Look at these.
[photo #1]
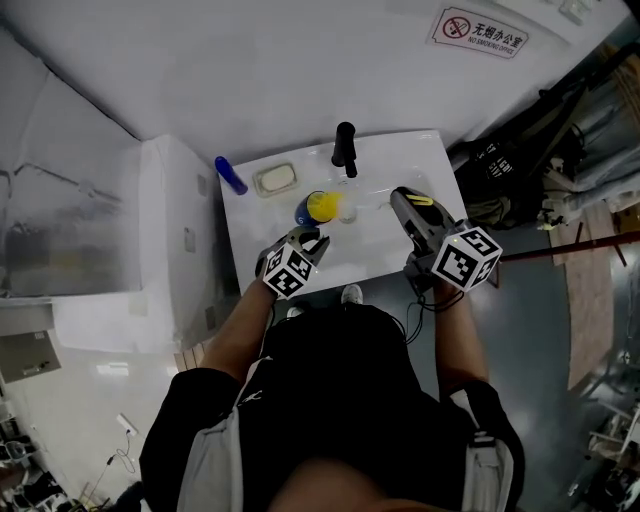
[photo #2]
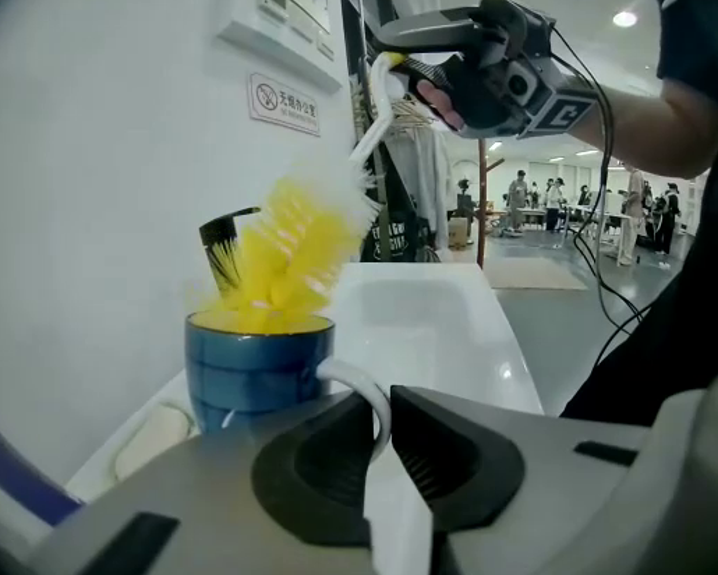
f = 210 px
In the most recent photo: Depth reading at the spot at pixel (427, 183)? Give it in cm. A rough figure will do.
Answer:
117 cm
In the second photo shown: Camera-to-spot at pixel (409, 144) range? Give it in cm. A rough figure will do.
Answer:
111 cm
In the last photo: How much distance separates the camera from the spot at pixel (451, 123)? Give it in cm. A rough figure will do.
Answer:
14 cm
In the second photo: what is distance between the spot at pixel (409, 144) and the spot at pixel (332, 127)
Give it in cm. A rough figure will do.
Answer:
77 cm
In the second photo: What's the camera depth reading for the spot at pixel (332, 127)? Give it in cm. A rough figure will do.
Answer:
56 cm
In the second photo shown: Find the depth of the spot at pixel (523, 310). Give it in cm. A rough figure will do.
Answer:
142 cm
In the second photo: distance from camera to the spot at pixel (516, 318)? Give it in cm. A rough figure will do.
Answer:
136 cm
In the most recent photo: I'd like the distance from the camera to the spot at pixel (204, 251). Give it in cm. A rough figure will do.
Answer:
29 cm
